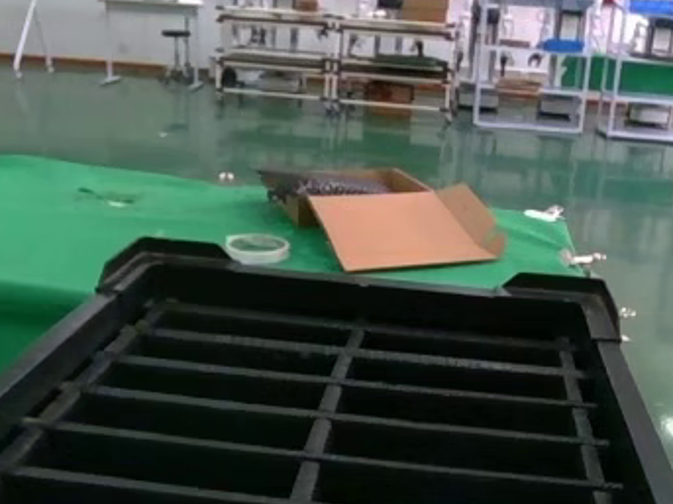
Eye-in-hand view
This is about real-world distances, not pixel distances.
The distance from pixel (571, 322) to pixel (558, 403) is 88 millimetres.
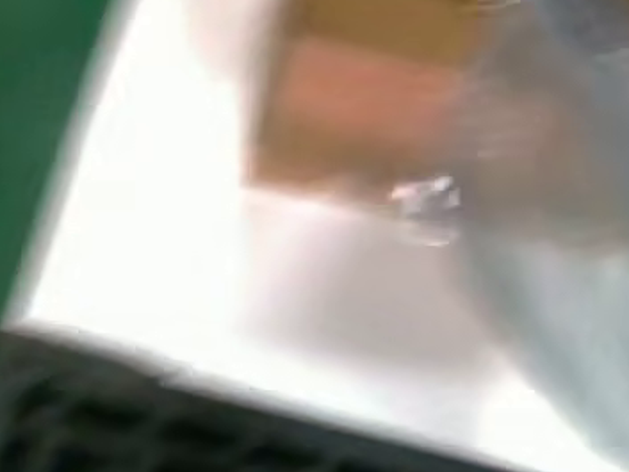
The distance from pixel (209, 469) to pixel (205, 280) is 188 millimetres.
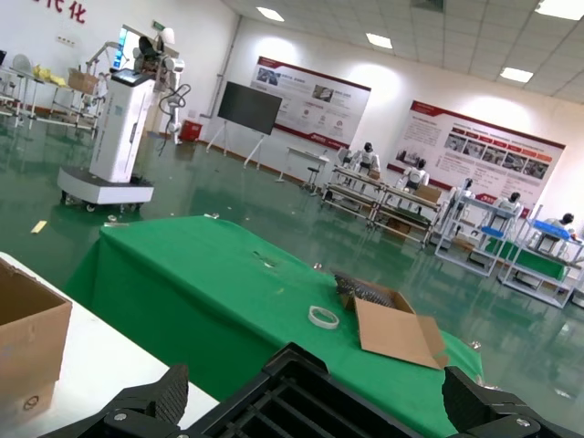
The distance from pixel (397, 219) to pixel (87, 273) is 5902 millimetres.
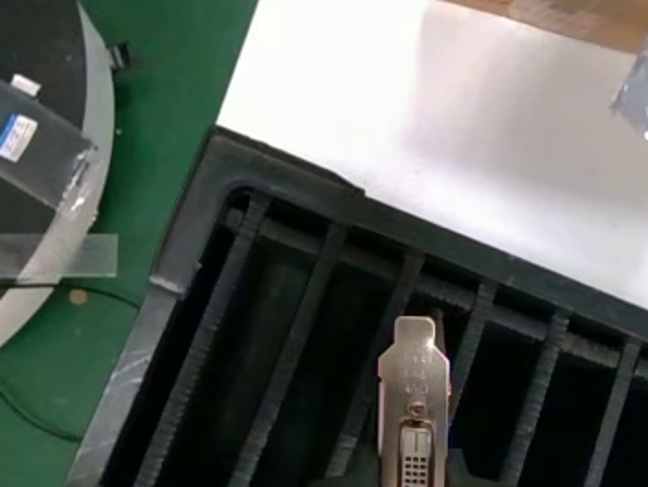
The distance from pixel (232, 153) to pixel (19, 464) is 978 millimetres.
